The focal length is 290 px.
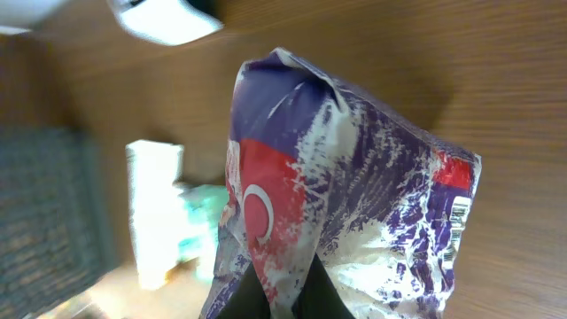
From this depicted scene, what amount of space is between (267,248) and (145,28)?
307mm

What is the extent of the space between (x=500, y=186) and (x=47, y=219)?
2.270ft

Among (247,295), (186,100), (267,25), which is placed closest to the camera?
(247,295)

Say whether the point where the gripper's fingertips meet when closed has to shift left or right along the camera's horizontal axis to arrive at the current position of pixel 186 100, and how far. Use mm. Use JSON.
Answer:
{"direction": "left", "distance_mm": 117}

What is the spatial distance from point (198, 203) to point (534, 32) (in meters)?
0.30

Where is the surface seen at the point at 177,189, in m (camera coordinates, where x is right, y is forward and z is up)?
(-0.142, 0.396, -0.042)

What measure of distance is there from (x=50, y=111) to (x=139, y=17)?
603 millimetres

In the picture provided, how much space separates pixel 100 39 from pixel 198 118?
0.29 metres

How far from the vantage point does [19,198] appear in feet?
1.67

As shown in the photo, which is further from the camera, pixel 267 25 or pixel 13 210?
pixel 13 210

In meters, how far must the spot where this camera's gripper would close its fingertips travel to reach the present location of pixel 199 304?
0.38

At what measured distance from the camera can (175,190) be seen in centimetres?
39.6

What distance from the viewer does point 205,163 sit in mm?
351

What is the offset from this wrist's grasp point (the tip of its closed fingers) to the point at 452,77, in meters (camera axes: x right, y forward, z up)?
(0.108, 0.085, 0.086)

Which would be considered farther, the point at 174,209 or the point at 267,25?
the point at 174,209

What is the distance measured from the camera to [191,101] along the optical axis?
350mm

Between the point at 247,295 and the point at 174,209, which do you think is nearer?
the point at 247,295

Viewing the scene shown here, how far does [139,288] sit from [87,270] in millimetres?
154

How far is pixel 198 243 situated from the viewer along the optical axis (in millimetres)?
316

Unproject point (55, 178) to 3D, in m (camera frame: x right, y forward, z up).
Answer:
(-0.441, 0.556, -0.039)

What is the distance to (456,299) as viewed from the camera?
0.20 meters

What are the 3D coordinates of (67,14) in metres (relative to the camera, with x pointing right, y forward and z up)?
(-0.414, 0.553, 0.279)

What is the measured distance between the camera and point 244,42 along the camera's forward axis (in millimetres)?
283

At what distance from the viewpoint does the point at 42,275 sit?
1.752ft

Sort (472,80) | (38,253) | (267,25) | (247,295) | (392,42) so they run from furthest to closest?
(38,253)
(267,25)
(392,42)
(472,80)
(247,295)

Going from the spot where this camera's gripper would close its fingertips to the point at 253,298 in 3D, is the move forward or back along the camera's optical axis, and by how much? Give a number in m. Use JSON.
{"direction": "back", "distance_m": 0.031}

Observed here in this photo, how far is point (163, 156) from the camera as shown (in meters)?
0.39
